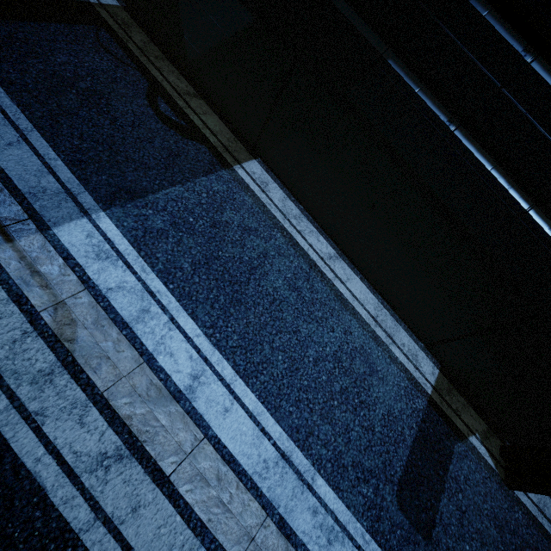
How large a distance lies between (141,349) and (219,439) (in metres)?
1.57

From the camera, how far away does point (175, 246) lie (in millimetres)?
4547

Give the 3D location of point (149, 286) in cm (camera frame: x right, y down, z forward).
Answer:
(-187, 16, 408)

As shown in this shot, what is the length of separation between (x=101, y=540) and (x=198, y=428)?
1298 mm

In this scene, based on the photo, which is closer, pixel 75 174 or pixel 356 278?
pixel 75 174

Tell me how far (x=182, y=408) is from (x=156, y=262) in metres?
2.16

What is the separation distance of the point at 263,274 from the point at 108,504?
362cm

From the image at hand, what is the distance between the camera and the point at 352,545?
3.78 m

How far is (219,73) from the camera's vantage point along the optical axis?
6.05m

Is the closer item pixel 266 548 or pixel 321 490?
pixel 266 548

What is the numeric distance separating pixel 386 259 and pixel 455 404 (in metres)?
3.43

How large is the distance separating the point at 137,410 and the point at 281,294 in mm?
2821

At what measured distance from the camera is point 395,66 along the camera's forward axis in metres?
3.93

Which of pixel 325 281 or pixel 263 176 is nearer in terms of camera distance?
pixel 325 281

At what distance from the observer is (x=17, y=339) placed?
317 centimetres

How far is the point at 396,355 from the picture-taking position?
5.71 metres

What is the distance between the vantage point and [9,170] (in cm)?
395

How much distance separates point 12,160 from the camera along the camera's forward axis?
4004 mm

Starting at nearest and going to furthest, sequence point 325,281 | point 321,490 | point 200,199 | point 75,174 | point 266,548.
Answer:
point 266,548, point 321,490, point 75,174, point 200,199, point 325,281

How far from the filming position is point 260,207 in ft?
19.1

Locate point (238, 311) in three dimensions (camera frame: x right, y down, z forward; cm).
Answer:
(-62, 59, 455)

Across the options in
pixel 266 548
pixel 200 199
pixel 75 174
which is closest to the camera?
pixel 266 548

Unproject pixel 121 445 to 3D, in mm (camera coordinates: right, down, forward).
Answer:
(-1777, 1966, 3186)
